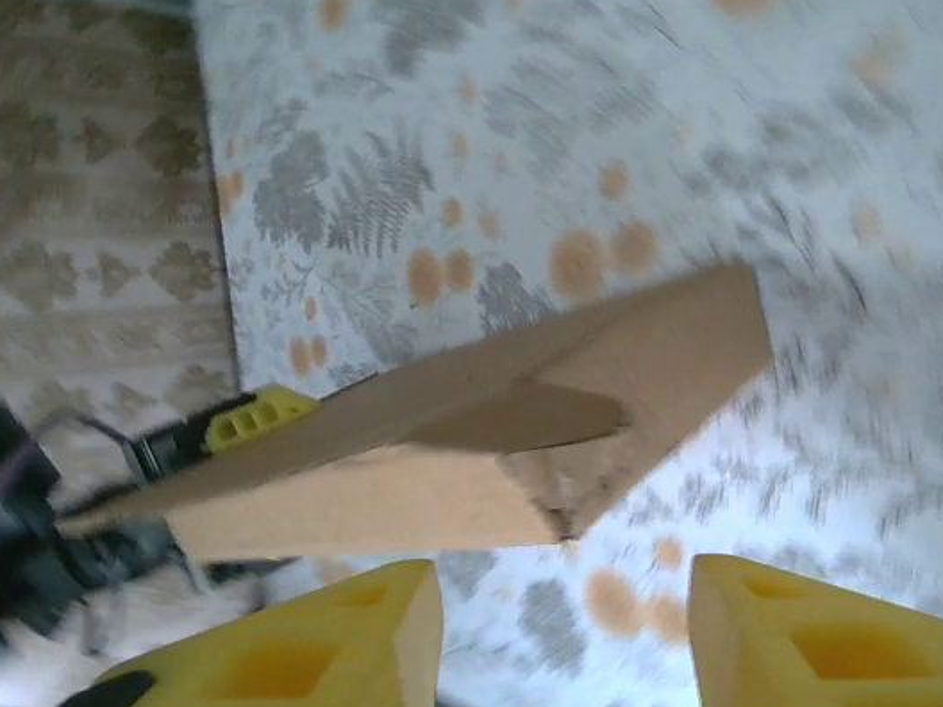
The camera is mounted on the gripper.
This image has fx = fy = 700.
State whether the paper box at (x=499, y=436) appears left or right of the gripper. Going by the photo, left.
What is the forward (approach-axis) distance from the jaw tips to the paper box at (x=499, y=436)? The paper box at (x=499, y=436) is 8.1 centimetres ahead.
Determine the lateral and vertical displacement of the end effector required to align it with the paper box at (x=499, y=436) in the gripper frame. The gripper should go 1.5 centimetres to the left and 3.0 centimetres down.
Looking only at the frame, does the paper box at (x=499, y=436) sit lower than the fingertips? No.
